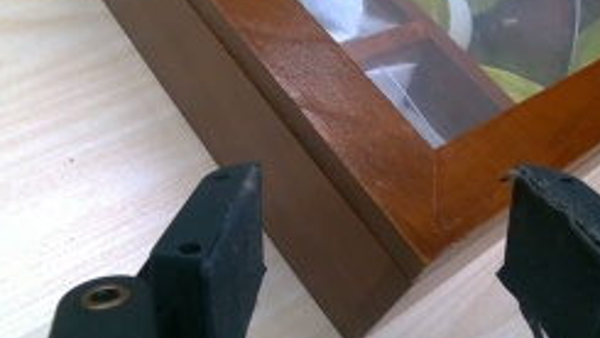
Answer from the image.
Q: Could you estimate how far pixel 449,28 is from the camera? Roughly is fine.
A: About 7 inches.
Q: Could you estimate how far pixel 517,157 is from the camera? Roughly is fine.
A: About 5 inches.
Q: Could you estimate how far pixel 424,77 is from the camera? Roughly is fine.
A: About 6 inches.
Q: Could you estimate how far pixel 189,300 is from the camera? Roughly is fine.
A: About 3 inches.
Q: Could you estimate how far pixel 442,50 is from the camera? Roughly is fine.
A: About 7 inches.
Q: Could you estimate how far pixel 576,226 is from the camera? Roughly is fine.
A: About 3 inches.
